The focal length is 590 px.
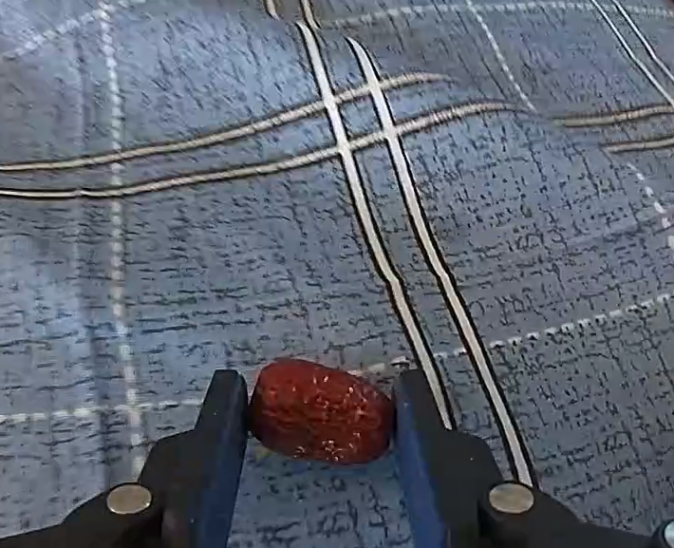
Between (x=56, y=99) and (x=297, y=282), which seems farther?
(x=56, y=99)

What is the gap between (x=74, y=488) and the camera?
0.115 m

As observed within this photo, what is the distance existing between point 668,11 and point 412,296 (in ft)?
0.774

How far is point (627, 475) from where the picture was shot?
12.4cm

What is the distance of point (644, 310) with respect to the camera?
15.1cm

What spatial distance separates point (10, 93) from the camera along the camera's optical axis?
183 millimetres

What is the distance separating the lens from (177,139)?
176 mm

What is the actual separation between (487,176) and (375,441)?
88mm

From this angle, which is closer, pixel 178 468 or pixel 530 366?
pixel 178 468

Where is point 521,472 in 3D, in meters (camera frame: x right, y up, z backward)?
(0.042, -0.046, -0.124)

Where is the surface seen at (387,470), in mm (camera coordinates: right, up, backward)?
(11, -43, -124)

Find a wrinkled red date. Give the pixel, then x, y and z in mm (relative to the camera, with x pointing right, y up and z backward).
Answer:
(319,425), at (-3, -30, -111)

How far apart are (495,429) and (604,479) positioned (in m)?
0.031

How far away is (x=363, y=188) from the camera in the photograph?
0.169m

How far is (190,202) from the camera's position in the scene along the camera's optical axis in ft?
0.530

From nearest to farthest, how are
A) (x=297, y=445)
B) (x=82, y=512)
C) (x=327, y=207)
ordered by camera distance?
(x=82, y=512)
(x=297, y=445)
(x=327, y=207)

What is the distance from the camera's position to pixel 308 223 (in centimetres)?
16.1

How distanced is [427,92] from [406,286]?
0.061 meters

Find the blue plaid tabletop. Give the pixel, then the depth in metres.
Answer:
(513, 184), 0.163 metres
